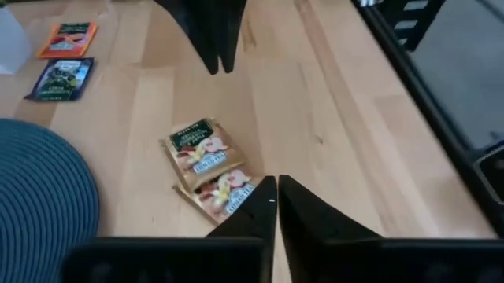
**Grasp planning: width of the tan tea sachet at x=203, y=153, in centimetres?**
6.3

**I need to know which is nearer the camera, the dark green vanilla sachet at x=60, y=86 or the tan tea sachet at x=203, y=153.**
tan tea sachet

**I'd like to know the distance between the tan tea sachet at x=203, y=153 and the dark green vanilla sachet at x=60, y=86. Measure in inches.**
8.6

